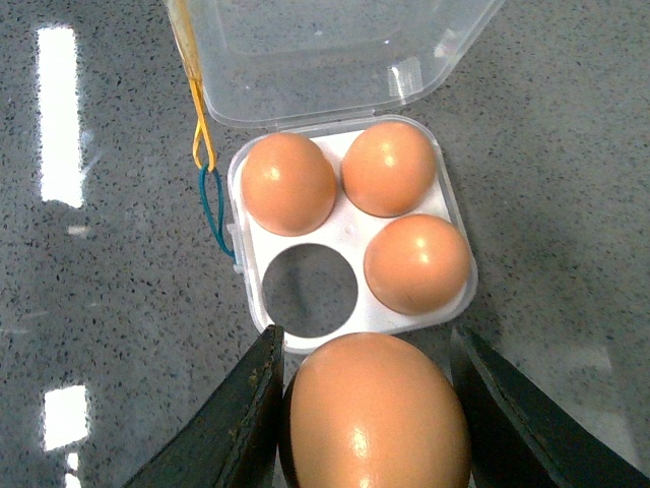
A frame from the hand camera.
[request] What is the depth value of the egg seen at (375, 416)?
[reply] roughly 3.0 inches
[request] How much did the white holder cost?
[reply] I can't tell what the white holder cost from a photo.
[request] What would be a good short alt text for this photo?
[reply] Gripper holding an egg beside a white holder
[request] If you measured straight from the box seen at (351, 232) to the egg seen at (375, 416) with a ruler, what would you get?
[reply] roughly 4.5 inches
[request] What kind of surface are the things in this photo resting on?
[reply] They are resting on a dark grey, speckled surface with shiny reflections.
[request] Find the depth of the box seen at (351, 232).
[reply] roughly 7.2 inches
